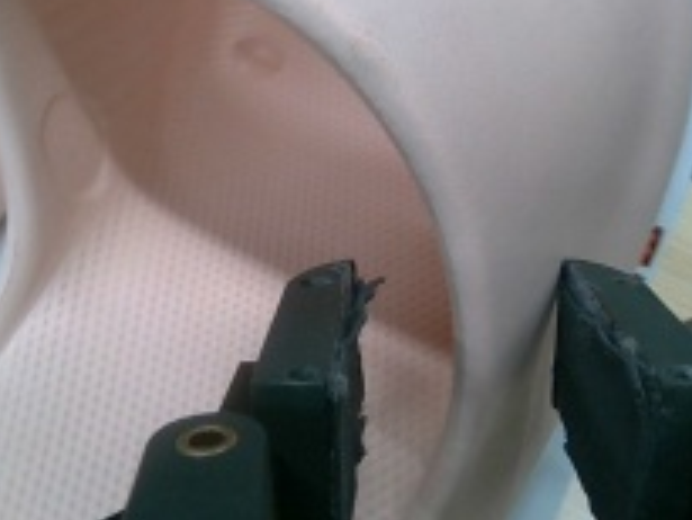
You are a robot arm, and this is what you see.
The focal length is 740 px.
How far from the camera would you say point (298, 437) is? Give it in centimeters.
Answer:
Its depth is about 7.6 cm.
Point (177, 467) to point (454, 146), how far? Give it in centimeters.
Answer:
~4.7 cm
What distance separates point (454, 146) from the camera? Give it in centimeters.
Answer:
8.7 cm from the camera.
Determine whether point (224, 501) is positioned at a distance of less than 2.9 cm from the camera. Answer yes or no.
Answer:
No.
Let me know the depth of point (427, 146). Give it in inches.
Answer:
Depth: 3.4 in.
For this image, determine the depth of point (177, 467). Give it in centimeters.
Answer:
It's about 6.6 cm away.
